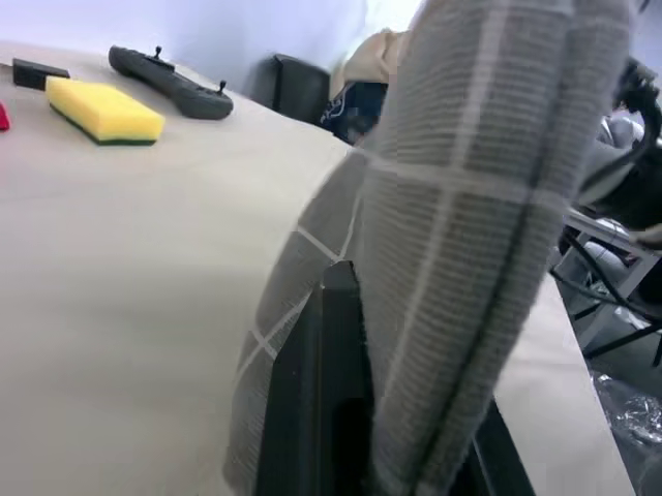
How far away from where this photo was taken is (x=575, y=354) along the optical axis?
35.1 cm

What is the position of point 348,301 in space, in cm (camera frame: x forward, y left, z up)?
(7.1, -0.3, -0.9)

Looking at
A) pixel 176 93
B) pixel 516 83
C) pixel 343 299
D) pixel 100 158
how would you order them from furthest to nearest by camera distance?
pixel 176 93, pixel 100 158, pixel 343 299, pixel 516 83

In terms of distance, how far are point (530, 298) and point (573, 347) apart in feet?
1.235

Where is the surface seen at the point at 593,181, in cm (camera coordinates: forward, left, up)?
(25.6, -16.8, 4.3)

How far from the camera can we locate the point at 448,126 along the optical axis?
56 millimetres

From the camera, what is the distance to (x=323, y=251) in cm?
11.4

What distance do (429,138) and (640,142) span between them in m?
0.259

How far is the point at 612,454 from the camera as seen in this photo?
0.839ft

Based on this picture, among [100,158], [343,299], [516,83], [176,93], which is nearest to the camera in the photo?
[516,83]

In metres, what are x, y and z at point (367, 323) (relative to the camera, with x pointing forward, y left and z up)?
(0.064, -0.006, -0.012)

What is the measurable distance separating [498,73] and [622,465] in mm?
303

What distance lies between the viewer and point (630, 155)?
0.244 meters

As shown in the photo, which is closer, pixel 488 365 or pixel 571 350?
pixel 488 365

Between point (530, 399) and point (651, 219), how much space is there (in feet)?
0.474

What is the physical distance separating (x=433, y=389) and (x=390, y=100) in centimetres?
5.1

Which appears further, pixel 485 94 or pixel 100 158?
pixel 100 158

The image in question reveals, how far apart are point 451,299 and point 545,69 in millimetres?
31

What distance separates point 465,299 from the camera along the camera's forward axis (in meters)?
0.055

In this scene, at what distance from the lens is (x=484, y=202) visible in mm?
53

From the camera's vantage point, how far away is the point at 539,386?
28.1 cm

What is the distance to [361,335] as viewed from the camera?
0.065 m

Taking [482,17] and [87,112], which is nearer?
[482,17]
